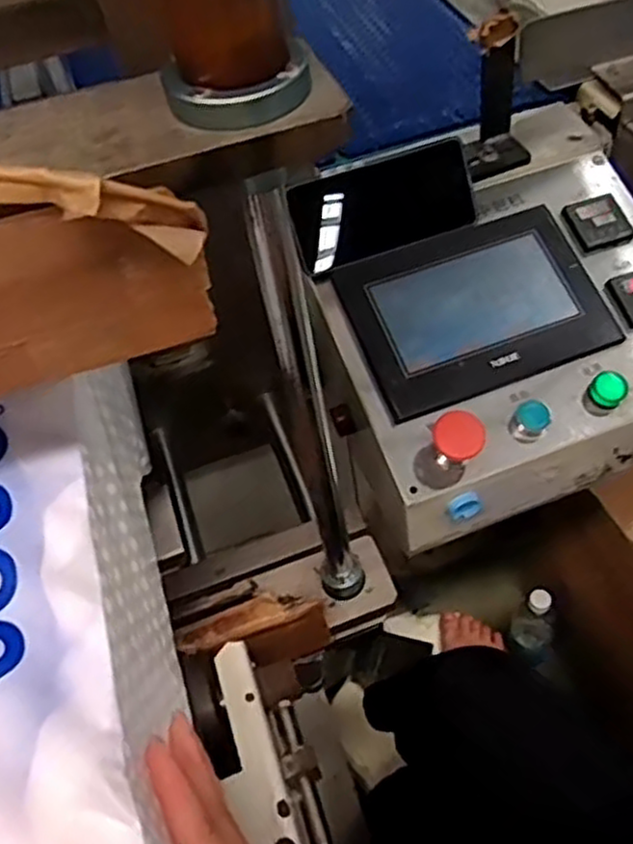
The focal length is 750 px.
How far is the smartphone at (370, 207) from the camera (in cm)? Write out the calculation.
Edges: (296, 235), (469, 174)
Actual size across the view ≈ 15.5 cm
Apparent size = √((469 - 296)² + (235 - 174)²) = 183 px
Depth = focal length × actual size / apparent size = 750 × 15.5 / 183 = 63.5 cm
